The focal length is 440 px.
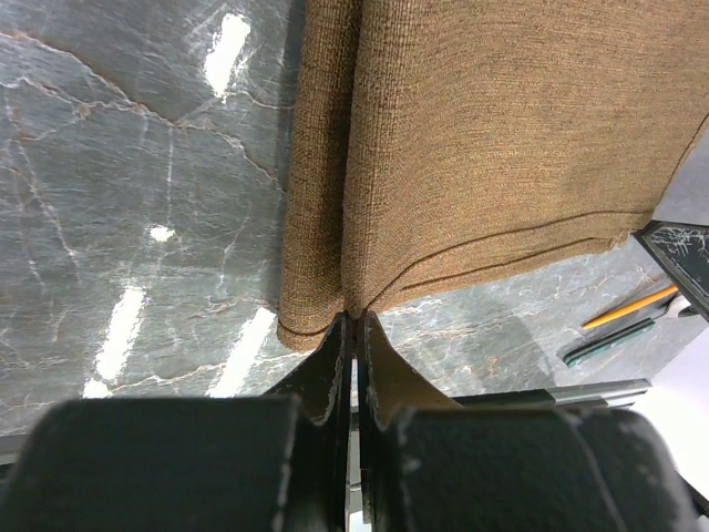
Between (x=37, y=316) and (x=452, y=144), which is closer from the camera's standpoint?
(x=37, y=316)

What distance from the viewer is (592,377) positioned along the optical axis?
1.604ft

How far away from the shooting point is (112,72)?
0.098m

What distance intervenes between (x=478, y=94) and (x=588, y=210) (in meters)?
0.119

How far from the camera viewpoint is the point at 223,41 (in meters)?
0.105

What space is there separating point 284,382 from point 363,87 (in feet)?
0.254

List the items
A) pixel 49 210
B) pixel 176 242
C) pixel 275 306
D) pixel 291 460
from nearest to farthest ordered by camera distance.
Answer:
1. pixel 291 460
2. pixel 49 210
3. pixel 176 242
4. pixel 275 306

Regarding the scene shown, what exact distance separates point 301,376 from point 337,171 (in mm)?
66

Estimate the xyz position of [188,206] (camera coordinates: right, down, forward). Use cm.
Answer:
(-5.0, -1.8, 12.7)

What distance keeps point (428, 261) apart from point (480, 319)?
0.313ft

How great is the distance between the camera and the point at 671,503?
29 mm

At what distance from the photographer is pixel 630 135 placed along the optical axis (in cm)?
20.4

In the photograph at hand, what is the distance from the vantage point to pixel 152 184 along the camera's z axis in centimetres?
11.8

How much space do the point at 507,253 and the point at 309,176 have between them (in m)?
0.122

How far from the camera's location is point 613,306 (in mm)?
369

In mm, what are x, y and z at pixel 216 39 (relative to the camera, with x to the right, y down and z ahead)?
(-35, -55, 104)

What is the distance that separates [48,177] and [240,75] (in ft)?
0.175

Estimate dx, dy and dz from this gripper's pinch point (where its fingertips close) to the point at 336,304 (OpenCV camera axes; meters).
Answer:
(-0.007, -0.005, 0.014)

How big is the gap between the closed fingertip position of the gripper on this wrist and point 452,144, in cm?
7.0

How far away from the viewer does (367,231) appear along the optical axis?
0.136m

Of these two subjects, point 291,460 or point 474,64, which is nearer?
point 291,460

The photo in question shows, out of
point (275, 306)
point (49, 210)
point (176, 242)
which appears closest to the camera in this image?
point (49, 210)

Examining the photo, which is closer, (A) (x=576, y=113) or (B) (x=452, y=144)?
(B) (x=452, y=144)

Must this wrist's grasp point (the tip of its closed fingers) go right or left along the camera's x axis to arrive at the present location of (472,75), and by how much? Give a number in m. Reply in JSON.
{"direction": "right", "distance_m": 0.037}

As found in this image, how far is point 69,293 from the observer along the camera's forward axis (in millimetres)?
125

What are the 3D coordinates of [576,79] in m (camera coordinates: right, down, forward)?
(0.082, -0.071, 0.162)

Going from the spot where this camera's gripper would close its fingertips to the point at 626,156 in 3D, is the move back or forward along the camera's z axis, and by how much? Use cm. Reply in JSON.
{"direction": "forward", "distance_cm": 6.4}
